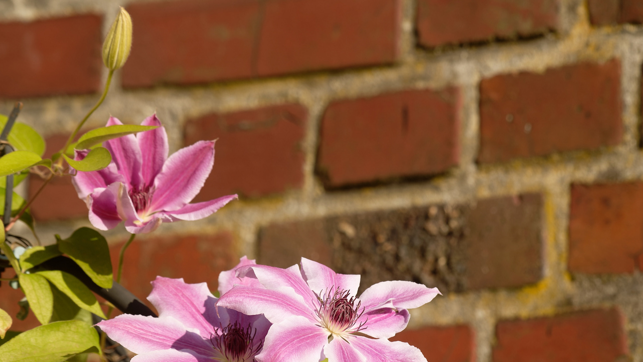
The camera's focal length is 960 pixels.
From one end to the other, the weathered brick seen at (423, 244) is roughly 264 mm.
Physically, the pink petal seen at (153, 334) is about 66 mm in length.
